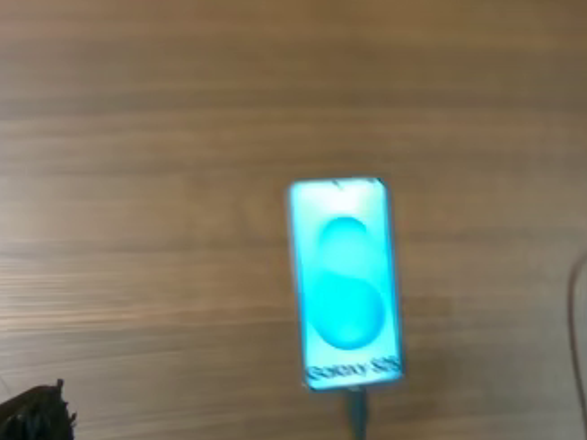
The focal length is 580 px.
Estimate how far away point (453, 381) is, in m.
0.432
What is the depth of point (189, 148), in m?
0.407
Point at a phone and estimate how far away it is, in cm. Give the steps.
Location: (338, 207)
Edges: (336, 179), (355, 385)
Size in pixels = √((355 − 336)² + (385 − 179)²) = 207 px
Real size ≈ 14.6 cm
Depth = focal length × real size ÷ size in pixels = 580 × 14.6 ÷ 207 = 40.9 cm
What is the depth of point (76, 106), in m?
0.393
